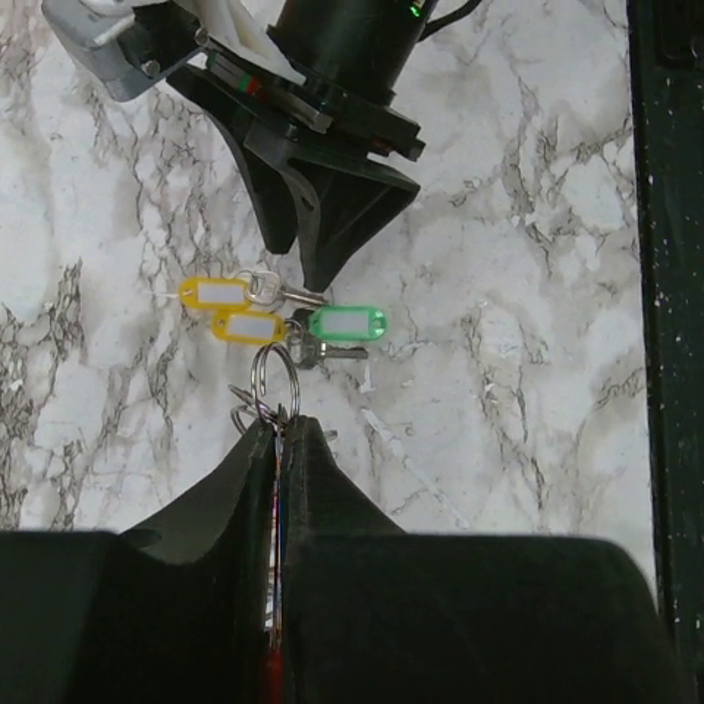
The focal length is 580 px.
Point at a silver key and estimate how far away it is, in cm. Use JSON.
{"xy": [266, 286], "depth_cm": 37.8}
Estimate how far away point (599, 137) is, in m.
0.407
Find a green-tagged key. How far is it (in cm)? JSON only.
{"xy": [338, 323], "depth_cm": 36.9}
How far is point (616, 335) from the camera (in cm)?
36.7
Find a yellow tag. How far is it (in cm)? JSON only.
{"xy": [210, 294], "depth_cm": 36.9}
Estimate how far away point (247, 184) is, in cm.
29.4
